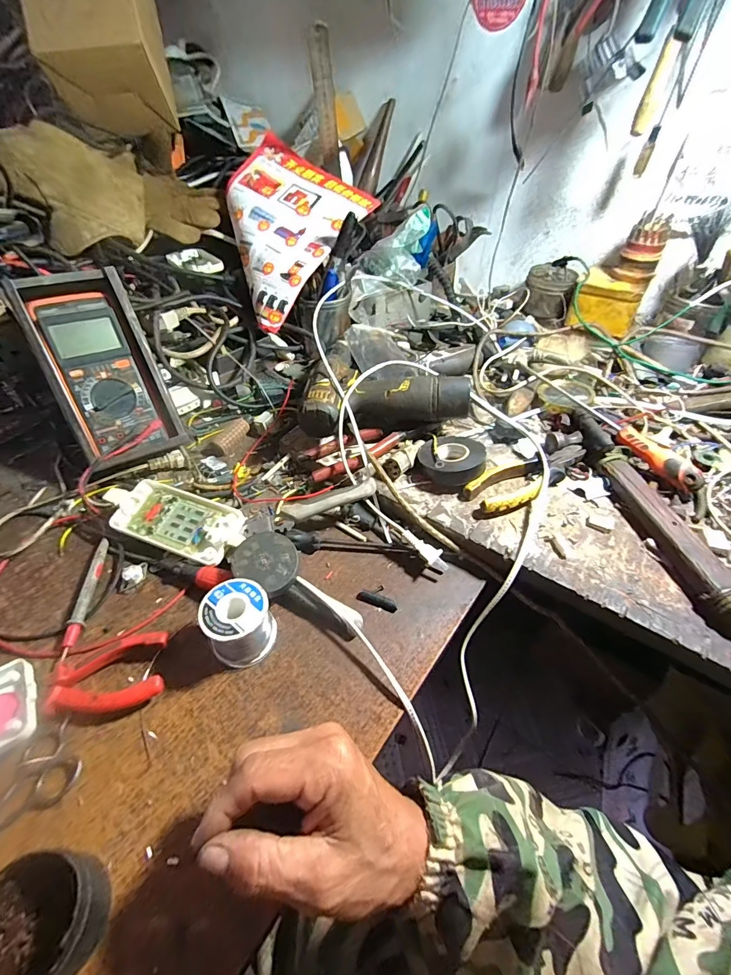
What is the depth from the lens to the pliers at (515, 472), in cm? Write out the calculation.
Edge pixels: (463, 495), (584, 451)
Physical span across the view ~ 14.2 cm
Apparent span = sqrt((584 - 463)**2 + (495 - 451)**2) = 129 px
Focal length ~ 400 px
Depth = focal length * physical span / apparent span = 400 * 14.2 / 129 = 44.0 cm
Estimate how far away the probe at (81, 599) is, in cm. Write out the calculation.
Edge pixels: (105, 539), (63, 658)
Physical span across the view ~ 11.6 cm
Apparent span = sqrt((105 - 63)**2 + (658 - 539)**2) = 126 px
Depth = focal length * physical span / apparent span = 400 * 11.6 / 126 = 36.8 cm
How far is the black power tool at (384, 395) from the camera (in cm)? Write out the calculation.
Edge pixels: (299, 408), (470, 390)
Physical span across the view ~ 22.0 cm
Apparent span = sqrt((470 - 299)**2 + (408 - 390)**2) = 172 px
Depth = focal length * physical span / apparent span = 400 * 22.0 / 172 = 51.2 cm
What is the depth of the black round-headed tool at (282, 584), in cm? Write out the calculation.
Edge pixels: (239, 545), (363, 625)
Physical span across the view ~ 13.4 cm
Apparent span = sqrt((363 - 239)**2 + (625 - 545)**2) = 148 px
Depth = focal length * physical span / apparent span = 400 * 13.4 / 148 = 36.2 cm
